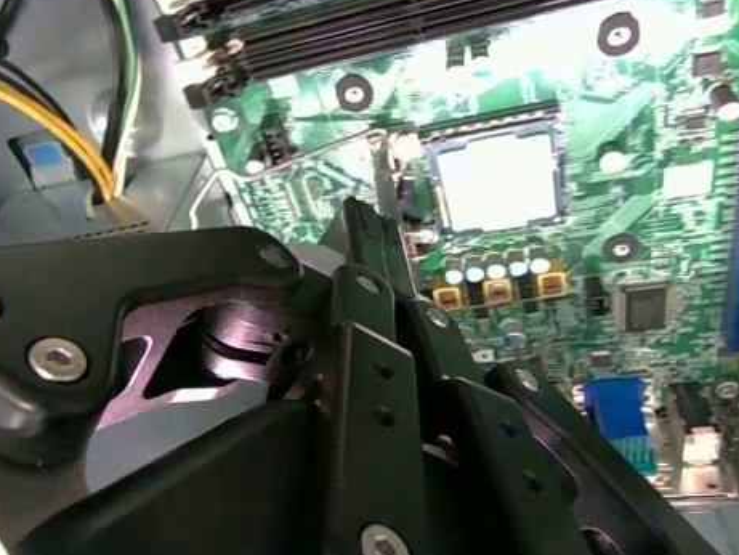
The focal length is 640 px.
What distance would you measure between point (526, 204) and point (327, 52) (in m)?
0.080

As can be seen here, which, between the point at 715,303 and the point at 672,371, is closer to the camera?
the point at 715,303

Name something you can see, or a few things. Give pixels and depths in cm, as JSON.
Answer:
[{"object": "cpu", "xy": [497, 177], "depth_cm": 20.4}]

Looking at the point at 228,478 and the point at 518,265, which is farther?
the point at 518,265

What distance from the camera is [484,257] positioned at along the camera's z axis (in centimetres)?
23.0

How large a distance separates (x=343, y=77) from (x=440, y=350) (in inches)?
4.21

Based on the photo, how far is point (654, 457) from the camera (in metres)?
0.254

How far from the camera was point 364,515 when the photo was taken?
6.7 cm

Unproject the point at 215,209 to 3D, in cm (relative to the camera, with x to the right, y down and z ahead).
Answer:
(-5.5, -2.4, 22.3)

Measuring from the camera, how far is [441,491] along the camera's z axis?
0.288 feet

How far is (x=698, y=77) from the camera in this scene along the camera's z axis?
0.184m

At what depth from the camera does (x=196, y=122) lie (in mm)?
215

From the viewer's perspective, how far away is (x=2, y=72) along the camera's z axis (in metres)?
0.154

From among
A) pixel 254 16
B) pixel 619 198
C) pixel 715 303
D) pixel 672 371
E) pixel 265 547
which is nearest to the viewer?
pixel 265 547

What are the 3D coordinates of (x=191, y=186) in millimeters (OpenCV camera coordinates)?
(-59, -30, 207)

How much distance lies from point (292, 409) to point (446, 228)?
0.142 meters

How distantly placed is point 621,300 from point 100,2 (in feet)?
0.671

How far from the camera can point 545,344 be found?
0.845ft
